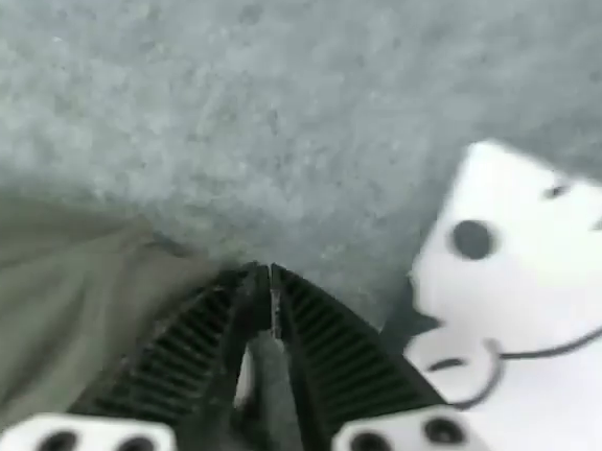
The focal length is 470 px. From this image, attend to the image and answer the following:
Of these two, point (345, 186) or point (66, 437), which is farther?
point (345, 186)

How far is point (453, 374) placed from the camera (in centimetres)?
12.5

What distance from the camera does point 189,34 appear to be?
0.362 ft

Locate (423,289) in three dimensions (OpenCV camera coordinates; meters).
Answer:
(0.031, 0.016, 0.122)

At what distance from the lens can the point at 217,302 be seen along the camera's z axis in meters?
0.11

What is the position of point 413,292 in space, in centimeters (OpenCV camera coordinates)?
(2.9, 1.8, 12.5)

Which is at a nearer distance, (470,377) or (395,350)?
(395,350)

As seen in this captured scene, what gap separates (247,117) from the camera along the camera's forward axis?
0.12 meters

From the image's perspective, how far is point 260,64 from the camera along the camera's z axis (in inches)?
4.44

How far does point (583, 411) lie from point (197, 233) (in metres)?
0.11

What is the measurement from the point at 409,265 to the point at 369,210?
2.0 cm

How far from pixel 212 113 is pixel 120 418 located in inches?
2.78

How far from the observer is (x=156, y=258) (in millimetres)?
121

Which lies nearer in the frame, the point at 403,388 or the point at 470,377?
the point at 403,388

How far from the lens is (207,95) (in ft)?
0.38

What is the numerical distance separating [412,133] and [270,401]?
85mm

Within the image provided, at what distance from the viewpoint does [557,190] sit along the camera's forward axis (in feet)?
0.37

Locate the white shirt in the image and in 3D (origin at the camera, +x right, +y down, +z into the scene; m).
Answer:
[533,284], at (0.057, 0.014, 0.117)
